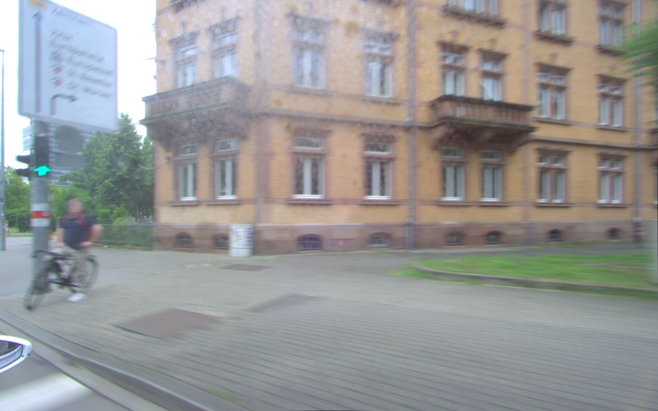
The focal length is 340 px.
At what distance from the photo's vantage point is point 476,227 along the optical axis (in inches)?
540

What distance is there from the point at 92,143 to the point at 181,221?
34511 mm

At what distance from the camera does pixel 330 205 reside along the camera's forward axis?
12.0 m

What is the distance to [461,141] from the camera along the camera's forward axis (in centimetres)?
1352

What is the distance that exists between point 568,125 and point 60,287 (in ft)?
63.7

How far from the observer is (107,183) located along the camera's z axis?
1326 inches

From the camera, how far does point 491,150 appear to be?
14.4m

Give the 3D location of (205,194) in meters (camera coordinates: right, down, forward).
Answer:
(-4.55, -0.61, 12.38)

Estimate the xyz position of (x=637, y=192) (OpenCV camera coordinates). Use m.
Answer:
(15.64, -0.95, 17.10)

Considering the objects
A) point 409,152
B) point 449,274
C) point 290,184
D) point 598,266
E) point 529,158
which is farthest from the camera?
point 529,158

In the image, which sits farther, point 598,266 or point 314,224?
point 314,224

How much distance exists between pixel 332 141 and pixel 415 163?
11.1 feet

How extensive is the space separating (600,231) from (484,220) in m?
7.14

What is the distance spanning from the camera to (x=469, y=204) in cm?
1358

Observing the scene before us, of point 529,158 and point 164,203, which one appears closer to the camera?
point 164,203

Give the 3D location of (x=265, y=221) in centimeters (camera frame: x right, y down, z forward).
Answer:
(-213, 32, 1121)

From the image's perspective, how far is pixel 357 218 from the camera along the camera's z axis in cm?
1228

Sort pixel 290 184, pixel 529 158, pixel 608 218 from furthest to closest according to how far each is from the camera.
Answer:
pixel 608 218, pixel 529 158, pixel 290 184

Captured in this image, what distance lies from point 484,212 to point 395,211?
4.05 meters

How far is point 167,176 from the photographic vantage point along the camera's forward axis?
43.7ft

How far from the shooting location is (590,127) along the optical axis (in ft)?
53.3

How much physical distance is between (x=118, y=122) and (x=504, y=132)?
44.4 feet

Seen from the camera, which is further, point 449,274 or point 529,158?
point 529,158
